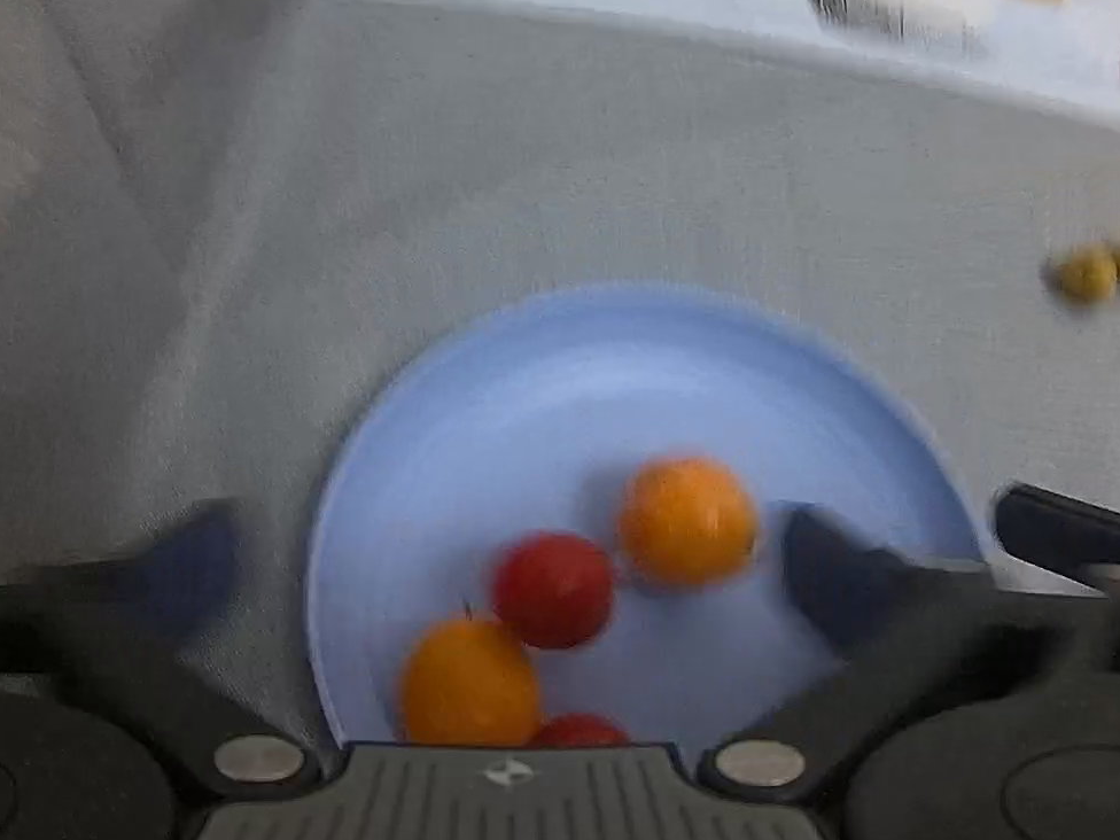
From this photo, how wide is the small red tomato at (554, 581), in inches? 1.1 in
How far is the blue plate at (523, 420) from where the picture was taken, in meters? 0.256 m
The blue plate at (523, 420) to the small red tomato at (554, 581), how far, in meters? 0.071 m
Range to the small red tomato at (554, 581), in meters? 0.192 m
